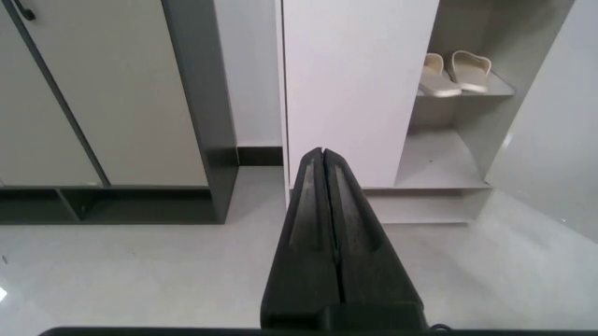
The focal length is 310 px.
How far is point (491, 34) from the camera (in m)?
0.682
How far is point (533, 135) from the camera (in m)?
0.573
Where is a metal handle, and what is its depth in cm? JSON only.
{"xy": [28, 14], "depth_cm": 46.6}
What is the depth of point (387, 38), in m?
0.477
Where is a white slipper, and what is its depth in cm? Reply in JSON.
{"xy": [468, 68], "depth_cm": 65.2}
